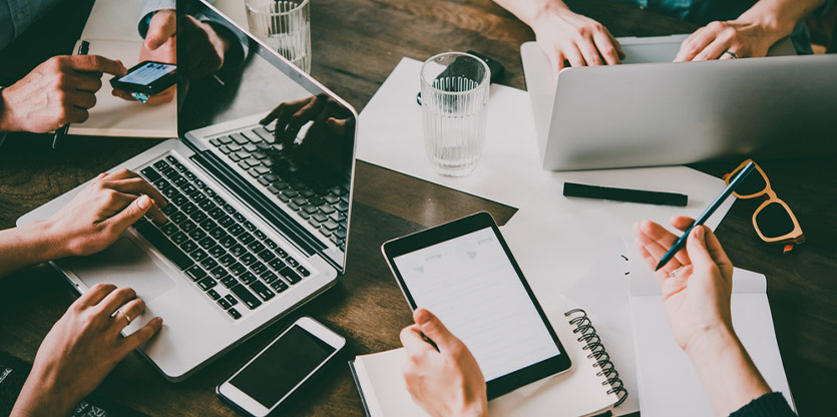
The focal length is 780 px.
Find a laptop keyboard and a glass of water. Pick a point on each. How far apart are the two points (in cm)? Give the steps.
Laptop keyboard: pixel (217, 242), depth ≈ 80.0 cm
Glass of water: pixel (454, 111), depth ≈ 84.0 cm
Difference in the image plane ≈ 28.1 cm
Depth difference = 84.0 − 80.0 = 4.0 cm
Total distance = √(difference in the image plane² + depth difference²) = √(28.1² + 4.0²) = 28.4 cm
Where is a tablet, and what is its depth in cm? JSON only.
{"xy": [478, 299], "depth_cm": 73.9}
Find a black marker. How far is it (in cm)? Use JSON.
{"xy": [624, 194], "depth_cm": 85.5}
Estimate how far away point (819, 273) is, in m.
0.80
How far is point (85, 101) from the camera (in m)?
0.91
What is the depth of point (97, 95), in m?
0.94
